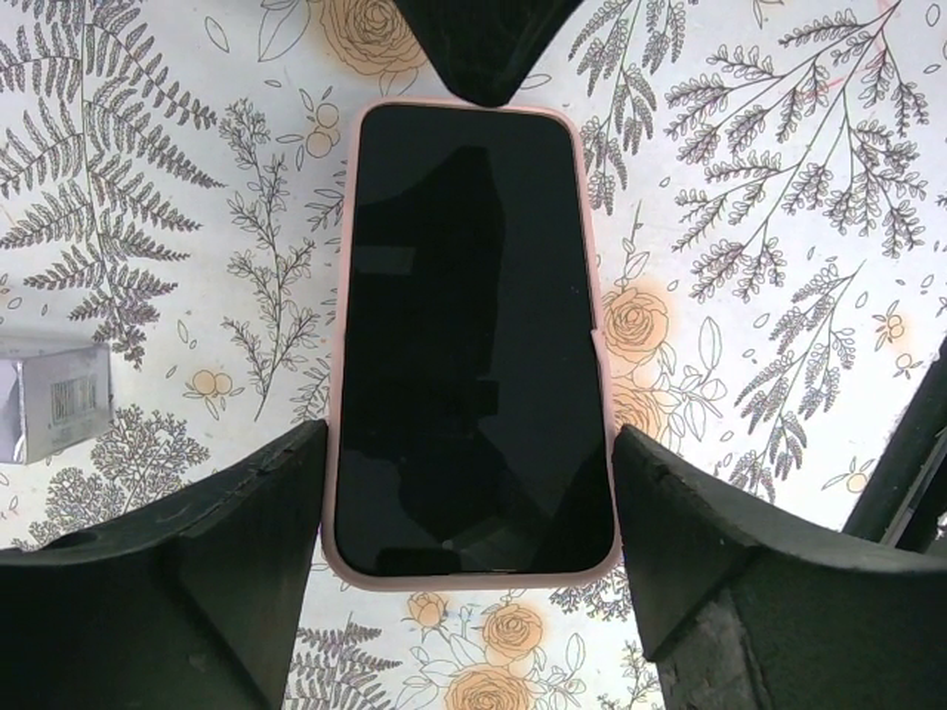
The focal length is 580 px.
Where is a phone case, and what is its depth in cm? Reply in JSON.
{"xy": [484, 580], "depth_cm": 13.5}
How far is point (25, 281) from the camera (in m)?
0.226
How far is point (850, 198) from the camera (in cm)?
20.4
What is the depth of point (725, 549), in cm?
8.0
